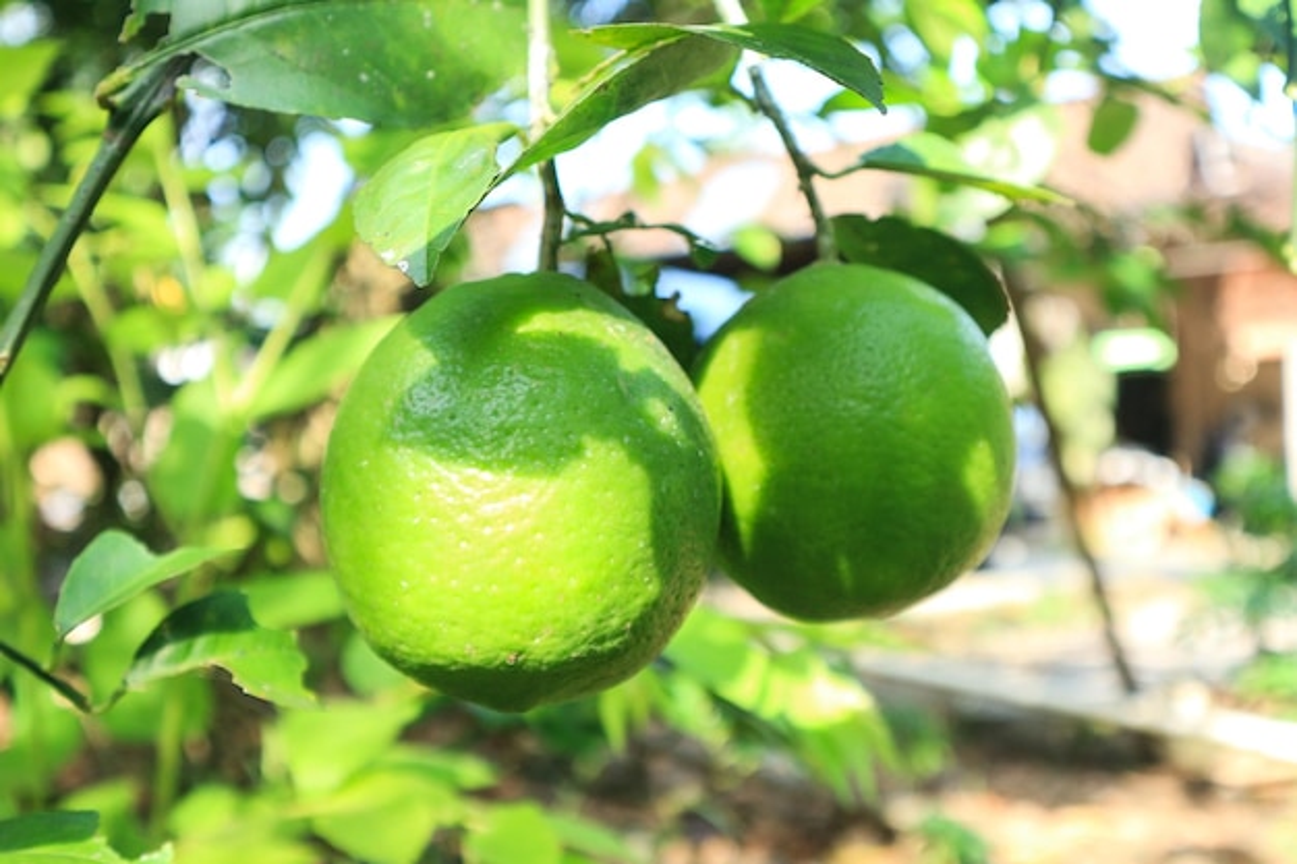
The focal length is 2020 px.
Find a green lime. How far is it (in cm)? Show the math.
Location: (521, 494)
Opposite edges: (508, 709), (533, 274)
Apparent size = √((533 - 508)² + (709 - 274)²) = 436 px
True size ≈ 6.5 cm
Distance = focal length · true size / apparent size = 2020 · 6.5 / 436 = 30.1 cm
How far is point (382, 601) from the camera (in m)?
0.300
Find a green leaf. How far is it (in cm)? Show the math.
Location: (769, 44)
Opposite edges: (591, 30), (877, 69)
Apparent size = √((877 - 591)² + (69 - 30)²) = 289 px
True size ≈ 3.9 cm
Distance = focal length · true size / apparent size = 2020 · 3.9 / 289 = 27.3 cm
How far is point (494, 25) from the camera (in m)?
0.328
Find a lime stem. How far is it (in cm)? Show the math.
Location: (798, 164)
Opposite edges: (753, 65), (836, 260)
Apparent size = √((836 - 753)² + (260 - 65)²) = 212 px
True size ≈ 3.6 cm
Distance = focal length · true size / apparent size = 2020 · 3.6 / 212 = 34.3 cm
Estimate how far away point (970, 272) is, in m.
0.376
